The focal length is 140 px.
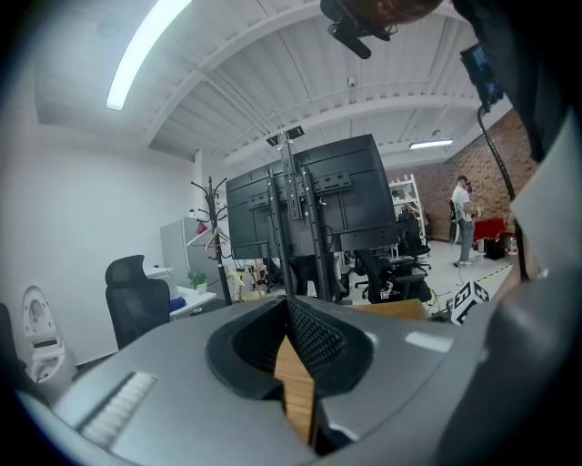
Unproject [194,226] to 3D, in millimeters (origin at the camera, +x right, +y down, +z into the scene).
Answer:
(-1078, -38, 1392)

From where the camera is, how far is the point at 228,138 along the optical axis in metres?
2.09

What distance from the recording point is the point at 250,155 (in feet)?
8.00

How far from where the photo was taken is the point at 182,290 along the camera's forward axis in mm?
1012

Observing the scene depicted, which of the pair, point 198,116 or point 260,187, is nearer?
point 260,187

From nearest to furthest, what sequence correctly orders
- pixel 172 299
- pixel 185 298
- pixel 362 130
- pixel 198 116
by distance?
pixel 172 299, pixel 185 298, pixel 198 116, pixel 362 130

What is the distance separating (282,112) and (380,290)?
2.60 m

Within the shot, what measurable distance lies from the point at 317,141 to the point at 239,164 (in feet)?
5.97

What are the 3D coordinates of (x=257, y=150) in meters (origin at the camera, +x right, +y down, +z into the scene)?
(-0.575, -1.499, 2.358)

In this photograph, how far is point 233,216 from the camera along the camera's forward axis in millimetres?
1078

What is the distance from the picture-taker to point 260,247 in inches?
36.81

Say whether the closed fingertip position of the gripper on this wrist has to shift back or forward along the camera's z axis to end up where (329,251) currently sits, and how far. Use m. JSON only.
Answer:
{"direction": "forward", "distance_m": 0.653}

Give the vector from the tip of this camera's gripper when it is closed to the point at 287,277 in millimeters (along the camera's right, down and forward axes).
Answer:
(-10, 216, 638)

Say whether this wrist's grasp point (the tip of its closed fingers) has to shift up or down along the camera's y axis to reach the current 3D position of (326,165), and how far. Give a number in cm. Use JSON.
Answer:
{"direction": "up", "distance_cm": 45.2}

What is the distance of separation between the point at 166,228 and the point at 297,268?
65.04 inches

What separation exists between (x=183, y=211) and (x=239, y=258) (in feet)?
5.36

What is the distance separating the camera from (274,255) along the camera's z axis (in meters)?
0.88

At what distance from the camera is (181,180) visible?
6.243 ft

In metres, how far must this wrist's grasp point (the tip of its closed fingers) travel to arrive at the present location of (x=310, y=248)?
0.69

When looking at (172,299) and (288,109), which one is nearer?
(172,299)

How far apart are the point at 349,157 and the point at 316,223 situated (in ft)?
1.53

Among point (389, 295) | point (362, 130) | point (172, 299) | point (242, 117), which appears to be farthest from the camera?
point (362, 130)

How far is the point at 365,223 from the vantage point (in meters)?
0.69

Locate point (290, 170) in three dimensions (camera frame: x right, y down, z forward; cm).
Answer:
(1.4, -35.0, 77.5)

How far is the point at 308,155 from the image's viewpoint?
83.8 centimetres

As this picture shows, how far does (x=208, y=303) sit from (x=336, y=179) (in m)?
1.65

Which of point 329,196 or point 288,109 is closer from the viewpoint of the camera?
point 329,196
